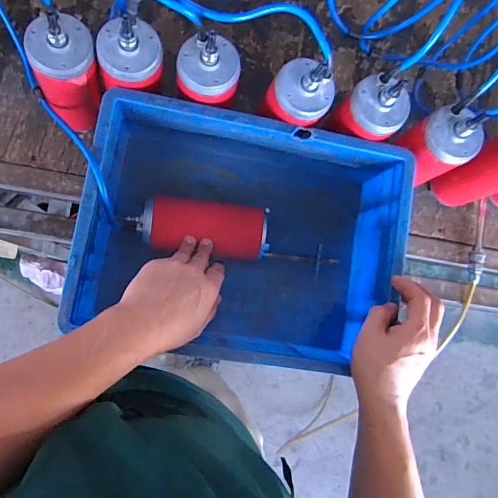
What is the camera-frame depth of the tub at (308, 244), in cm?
54.8
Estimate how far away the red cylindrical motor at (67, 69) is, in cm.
50.4
